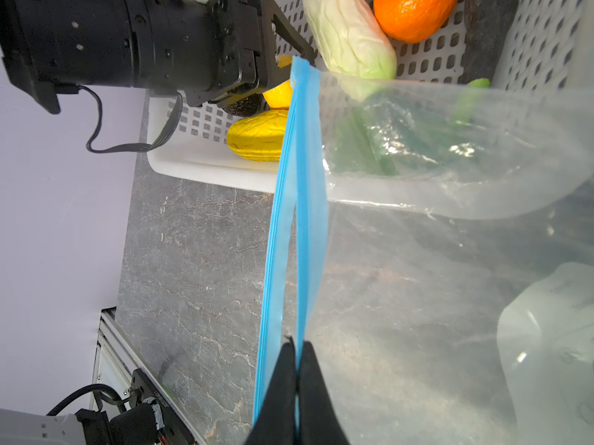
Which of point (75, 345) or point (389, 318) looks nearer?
point (389, 318)

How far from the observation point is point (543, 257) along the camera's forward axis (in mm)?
165

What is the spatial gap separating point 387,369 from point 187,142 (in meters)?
0.308

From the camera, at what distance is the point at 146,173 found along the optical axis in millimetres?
515

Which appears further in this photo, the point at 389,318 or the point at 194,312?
the point at 194,312

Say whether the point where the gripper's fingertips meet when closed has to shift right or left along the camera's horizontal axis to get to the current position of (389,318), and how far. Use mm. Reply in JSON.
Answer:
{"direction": "right", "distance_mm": 82}

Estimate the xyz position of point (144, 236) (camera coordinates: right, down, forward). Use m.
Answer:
(-0.310, 0.026, 0.506)

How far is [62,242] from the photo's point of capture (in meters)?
0.536

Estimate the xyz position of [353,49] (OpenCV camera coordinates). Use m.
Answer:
(0.045, -0.129, 0.194)

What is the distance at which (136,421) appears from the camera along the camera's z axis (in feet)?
1.271

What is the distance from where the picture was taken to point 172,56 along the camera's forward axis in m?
0.156

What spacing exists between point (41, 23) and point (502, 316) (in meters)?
0.311

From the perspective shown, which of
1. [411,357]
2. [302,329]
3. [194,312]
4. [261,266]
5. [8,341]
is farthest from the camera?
[8,341]

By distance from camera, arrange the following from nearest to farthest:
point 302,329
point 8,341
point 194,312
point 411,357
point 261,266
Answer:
point 302,329
point 411,357
point 261,266
point 194,312
point 8,341

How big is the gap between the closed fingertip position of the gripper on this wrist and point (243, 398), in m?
0.286

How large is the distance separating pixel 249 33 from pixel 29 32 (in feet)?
0.378

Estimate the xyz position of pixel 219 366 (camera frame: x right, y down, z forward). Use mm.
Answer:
(-108, 187, 353)

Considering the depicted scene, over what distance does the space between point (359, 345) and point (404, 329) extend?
0.148 feet

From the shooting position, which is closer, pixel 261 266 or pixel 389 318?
pixel 389 318

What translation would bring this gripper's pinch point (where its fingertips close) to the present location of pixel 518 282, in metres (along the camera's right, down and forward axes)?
(0.152, -0.009, 0.076)

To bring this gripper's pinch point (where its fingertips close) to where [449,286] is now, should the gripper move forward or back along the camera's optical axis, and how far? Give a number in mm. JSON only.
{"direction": "forward", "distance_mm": 100}

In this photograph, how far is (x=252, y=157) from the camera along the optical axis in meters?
0.273

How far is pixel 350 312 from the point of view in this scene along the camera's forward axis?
242 millimetres

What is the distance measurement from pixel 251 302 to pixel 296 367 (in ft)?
0.826

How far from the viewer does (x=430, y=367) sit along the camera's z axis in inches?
7.93

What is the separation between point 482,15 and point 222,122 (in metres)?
0.273

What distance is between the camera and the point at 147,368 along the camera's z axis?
475 mm
